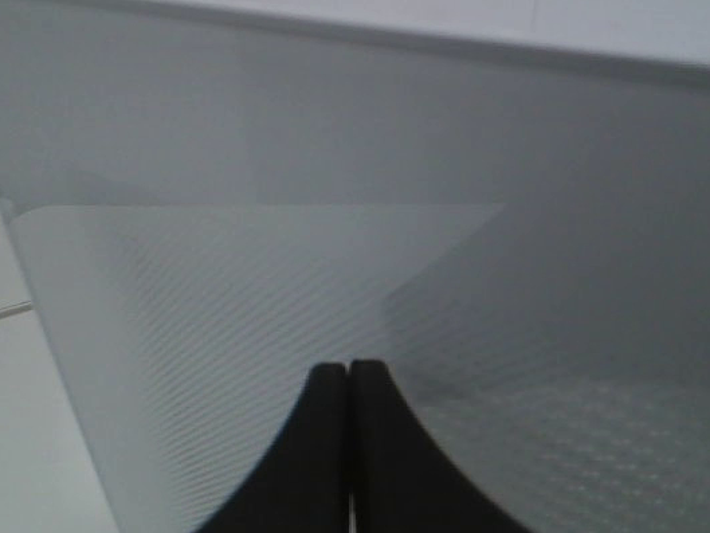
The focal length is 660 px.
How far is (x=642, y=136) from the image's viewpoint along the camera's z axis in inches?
3.40

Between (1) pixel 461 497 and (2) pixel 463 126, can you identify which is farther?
(2) pixel 463 126

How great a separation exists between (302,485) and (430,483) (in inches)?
0.60

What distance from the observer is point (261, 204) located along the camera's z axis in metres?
0.133

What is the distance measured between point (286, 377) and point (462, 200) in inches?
2.86

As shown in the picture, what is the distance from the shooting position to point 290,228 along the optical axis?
13.2cm

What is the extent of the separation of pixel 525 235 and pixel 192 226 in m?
0.079

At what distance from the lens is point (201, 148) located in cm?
13.4

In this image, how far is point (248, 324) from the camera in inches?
6.16

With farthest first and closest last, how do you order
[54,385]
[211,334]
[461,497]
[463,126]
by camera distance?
1. [54,385]
2. [211,334]
3. [463,126]
4. [461,497]

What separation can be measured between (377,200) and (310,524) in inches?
2.33

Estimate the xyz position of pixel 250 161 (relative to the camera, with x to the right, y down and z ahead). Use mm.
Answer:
(-20, -20, 128)

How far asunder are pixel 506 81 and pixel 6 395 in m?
0.406

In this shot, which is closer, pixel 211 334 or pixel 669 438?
pixel 669 438

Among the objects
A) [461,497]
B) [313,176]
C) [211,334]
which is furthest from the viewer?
[211,334]

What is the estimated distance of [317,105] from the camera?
11.3 cm

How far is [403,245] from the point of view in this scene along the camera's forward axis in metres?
0.117

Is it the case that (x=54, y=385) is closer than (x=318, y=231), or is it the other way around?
(x=318, y=231)

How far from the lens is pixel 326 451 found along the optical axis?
0.088 meters

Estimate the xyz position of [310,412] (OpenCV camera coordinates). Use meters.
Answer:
(-0.007, 0.022, 0.098)

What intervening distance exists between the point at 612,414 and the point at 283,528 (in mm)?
64

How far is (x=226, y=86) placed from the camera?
122 millimetres

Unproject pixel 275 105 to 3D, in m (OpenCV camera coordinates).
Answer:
(-0.014, -0.029, 0.118)
